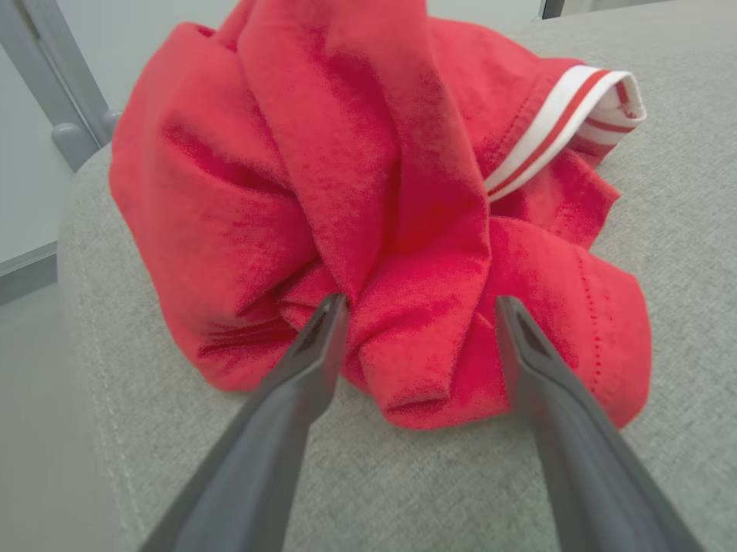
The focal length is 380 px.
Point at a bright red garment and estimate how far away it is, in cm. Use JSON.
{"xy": [357, 148], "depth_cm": 9.0}
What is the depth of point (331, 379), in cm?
8.7
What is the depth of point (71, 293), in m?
0.18
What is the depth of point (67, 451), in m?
0.43
